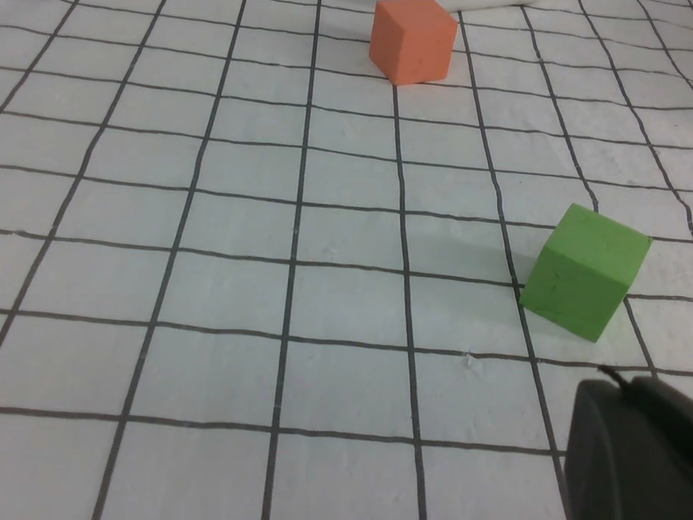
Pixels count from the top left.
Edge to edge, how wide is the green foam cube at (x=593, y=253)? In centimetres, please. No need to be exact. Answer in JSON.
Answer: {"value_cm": 3}
